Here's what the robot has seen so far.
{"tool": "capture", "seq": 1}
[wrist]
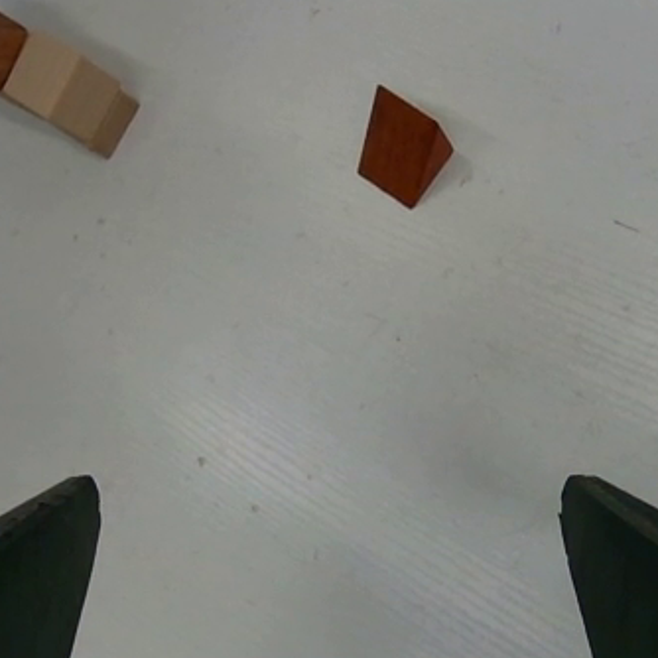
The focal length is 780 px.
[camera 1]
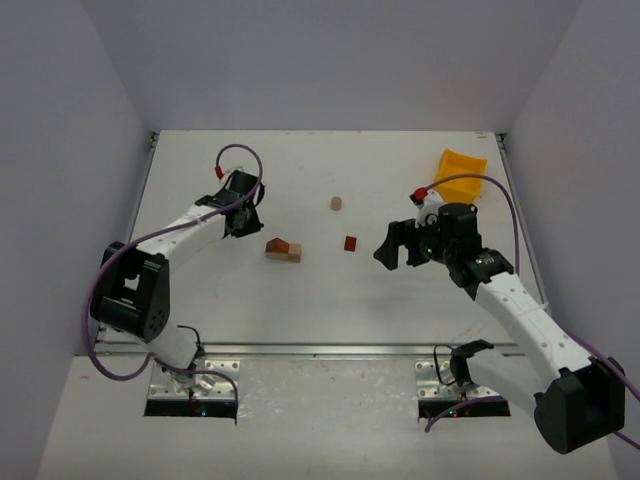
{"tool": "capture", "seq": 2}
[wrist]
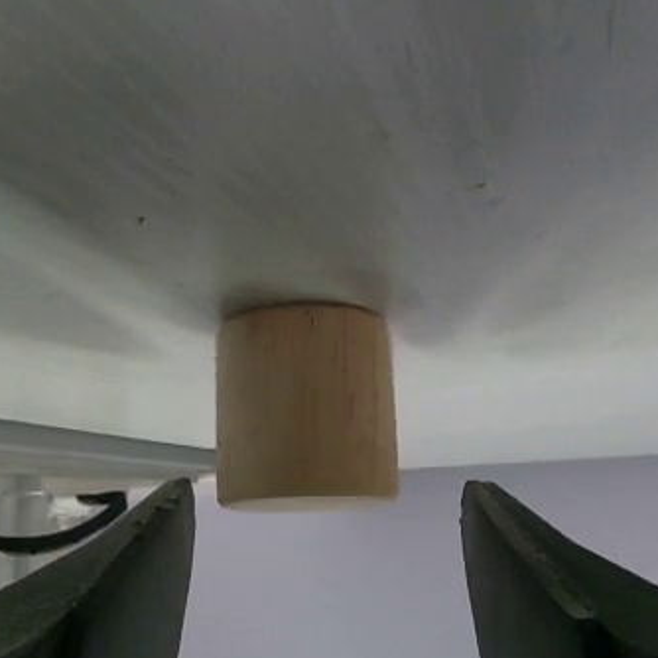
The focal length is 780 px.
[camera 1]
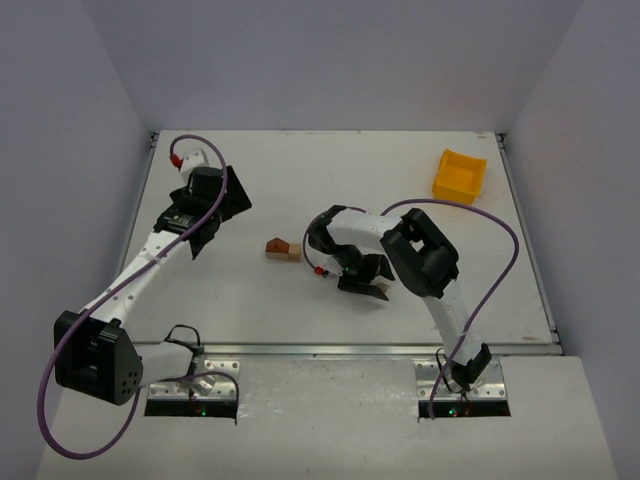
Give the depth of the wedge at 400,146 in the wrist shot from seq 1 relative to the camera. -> 11.4 inches.
